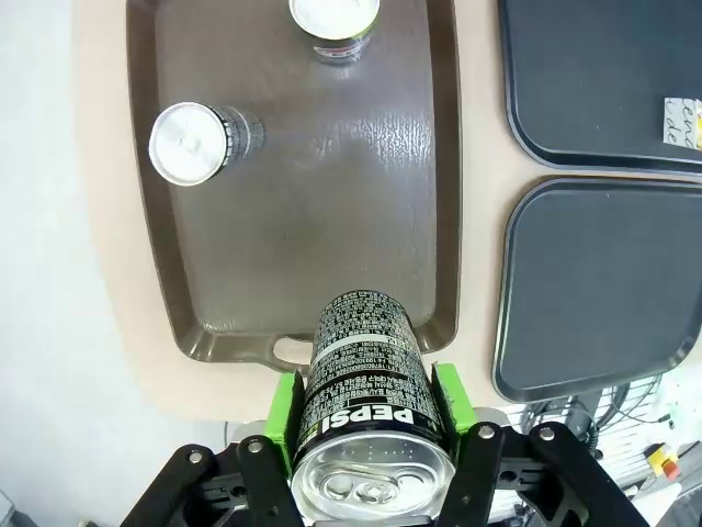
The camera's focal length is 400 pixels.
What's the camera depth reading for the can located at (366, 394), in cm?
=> ~11.3 centimeters
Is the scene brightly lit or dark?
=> Brightly lit
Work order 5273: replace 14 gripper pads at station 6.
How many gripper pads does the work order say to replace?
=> 14 gripper pads
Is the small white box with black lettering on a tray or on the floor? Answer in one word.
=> Tray
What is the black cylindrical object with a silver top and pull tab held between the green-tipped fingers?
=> A Pepsi can
